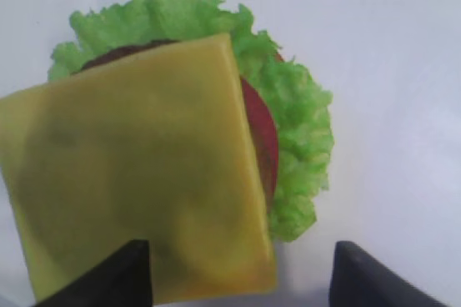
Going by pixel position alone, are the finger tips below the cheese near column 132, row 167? yes
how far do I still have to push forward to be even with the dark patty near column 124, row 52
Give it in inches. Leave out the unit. 1.6
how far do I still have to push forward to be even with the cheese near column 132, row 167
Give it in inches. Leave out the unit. 1.0
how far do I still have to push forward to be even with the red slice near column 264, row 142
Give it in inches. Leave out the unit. 1.1
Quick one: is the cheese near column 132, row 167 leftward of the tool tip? yes
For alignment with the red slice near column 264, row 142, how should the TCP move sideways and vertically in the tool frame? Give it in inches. 0.3 right; 1.3 up
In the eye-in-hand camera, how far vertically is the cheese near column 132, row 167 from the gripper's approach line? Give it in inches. 1.0 up
